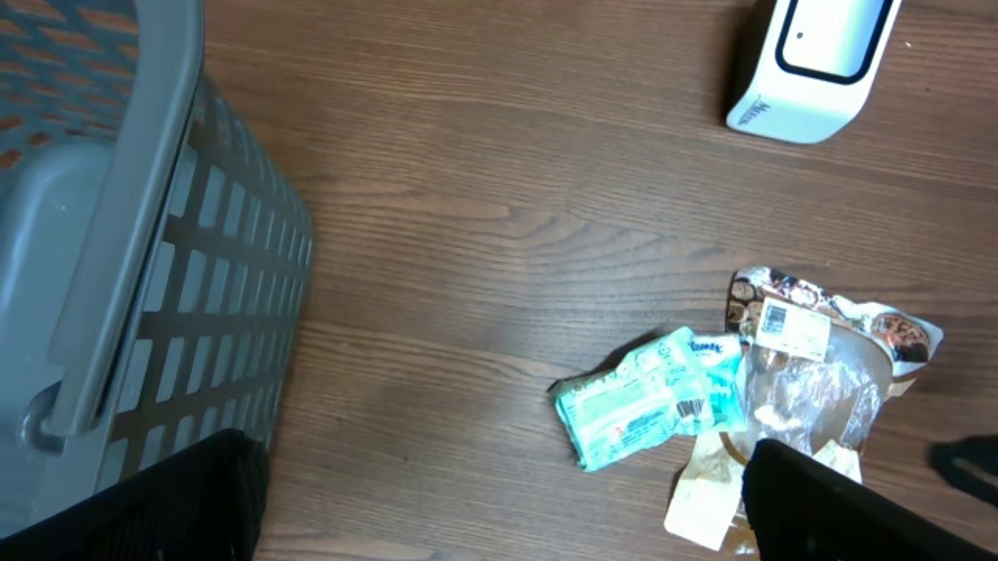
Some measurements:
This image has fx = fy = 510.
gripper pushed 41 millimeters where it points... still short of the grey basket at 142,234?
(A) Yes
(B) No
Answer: A
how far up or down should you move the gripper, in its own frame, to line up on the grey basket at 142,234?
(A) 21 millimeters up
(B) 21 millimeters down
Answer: A
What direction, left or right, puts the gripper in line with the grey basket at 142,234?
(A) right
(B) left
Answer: B
